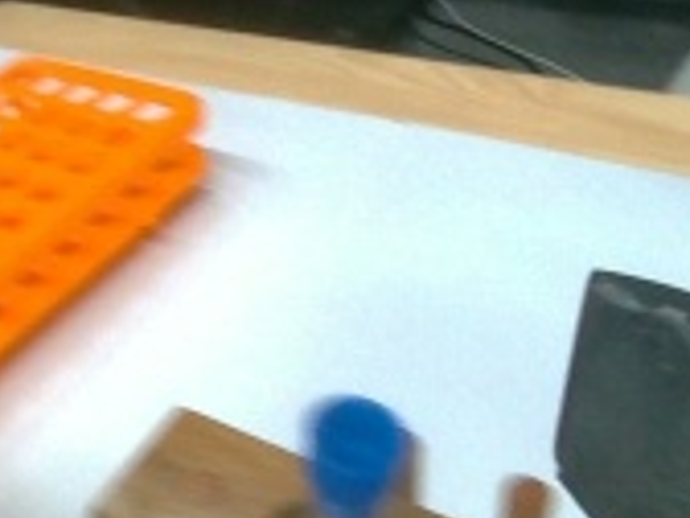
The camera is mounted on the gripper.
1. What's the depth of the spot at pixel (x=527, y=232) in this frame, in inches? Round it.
about 15 inches
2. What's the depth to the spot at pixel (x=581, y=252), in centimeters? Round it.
about 37 centimeters
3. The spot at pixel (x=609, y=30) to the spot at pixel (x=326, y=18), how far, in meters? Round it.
about 0.55 meters
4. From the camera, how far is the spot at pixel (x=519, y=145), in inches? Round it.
about 17 inches
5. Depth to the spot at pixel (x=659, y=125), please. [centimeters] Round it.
about 47 centimeters
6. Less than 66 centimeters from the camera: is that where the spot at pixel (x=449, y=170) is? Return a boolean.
true
